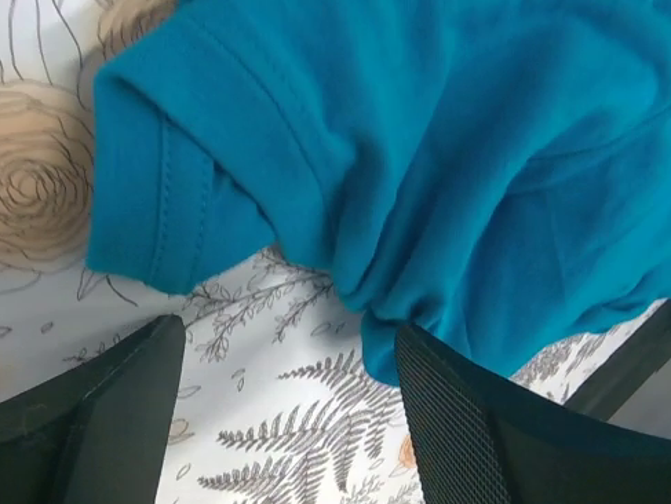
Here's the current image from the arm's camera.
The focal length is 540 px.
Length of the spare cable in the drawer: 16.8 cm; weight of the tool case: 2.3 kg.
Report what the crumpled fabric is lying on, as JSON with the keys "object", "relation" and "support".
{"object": "crumpled teal-blue fabric", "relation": "on", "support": "white surface with a printed plant pattern"}
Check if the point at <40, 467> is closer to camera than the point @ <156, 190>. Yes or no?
Yes.
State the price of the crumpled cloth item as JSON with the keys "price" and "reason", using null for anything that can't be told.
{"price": null, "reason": "The photo shows no price tag or label, so the price can't be told."}
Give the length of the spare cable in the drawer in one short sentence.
The spare cable in the drawer is 16.8 cm long.
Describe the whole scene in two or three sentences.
A crumpled piece of teal-blue fabric with stitched hems lies on a white surface printed with fern fronds, leafy sprigs and peach-toned flowers. Two dark, ribbed gripper fingers reach in from the bottom of the view, and one of them is at the lower edge of the fabric.
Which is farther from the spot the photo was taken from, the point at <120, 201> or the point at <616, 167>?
The point at <616, 167>.
